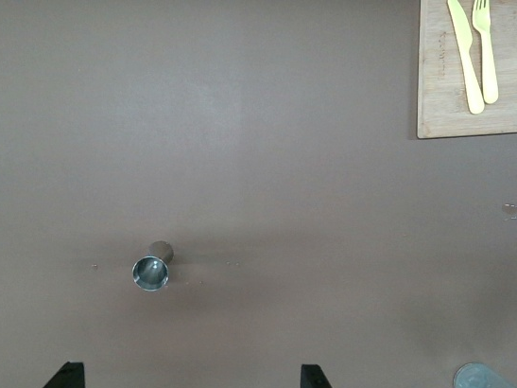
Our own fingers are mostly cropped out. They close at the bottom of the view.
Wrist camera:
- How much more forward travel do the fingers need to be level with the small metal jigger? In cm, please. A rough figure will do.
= 35
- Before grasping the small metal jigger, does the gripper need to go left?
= yes
